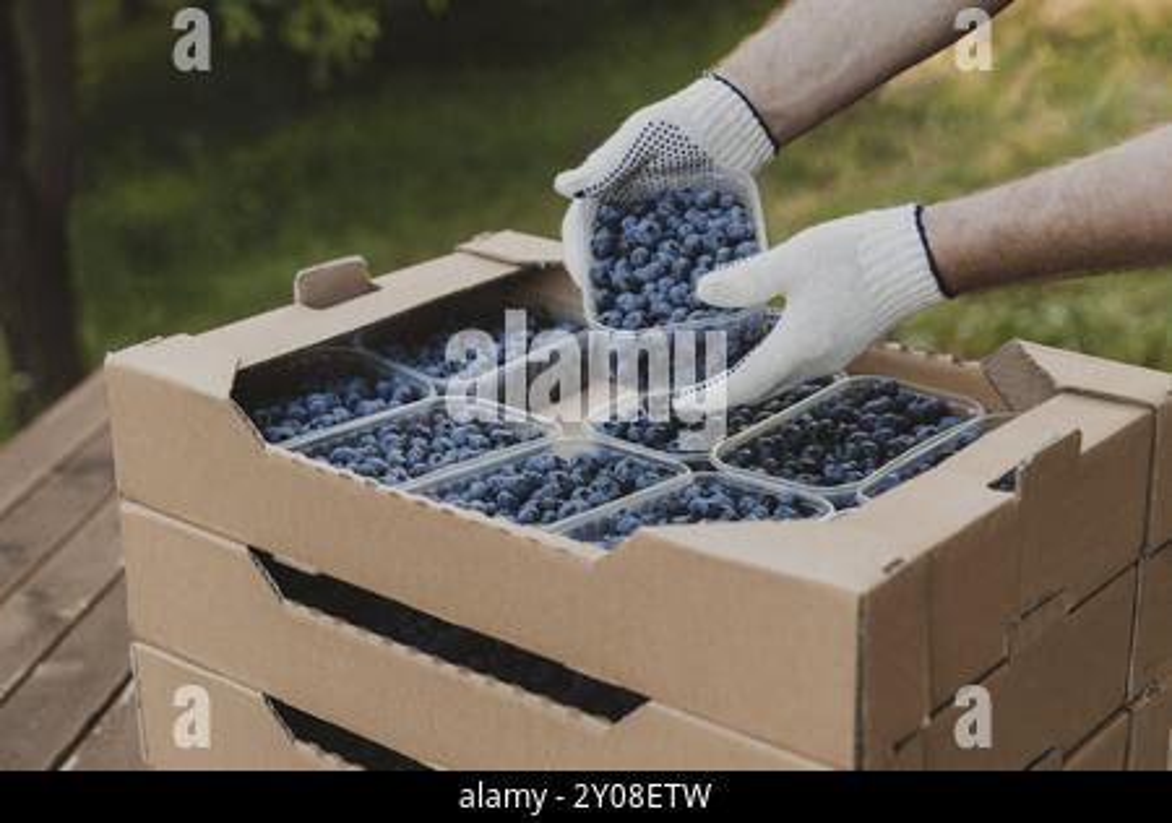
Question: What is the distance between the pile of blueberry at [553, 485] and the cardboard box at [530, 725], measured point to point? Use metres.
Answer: 0.18 meters.

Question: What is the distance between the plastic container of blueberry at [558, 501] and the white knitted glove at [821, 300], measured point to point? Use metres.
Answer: 0.22 meters.

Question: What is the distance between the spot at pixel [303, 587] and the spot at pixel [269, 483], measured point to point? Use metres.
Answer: 0.12 meters.

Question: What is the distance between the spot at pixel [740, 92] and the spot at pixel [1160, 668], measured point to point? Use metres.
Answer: 0.51 meters.

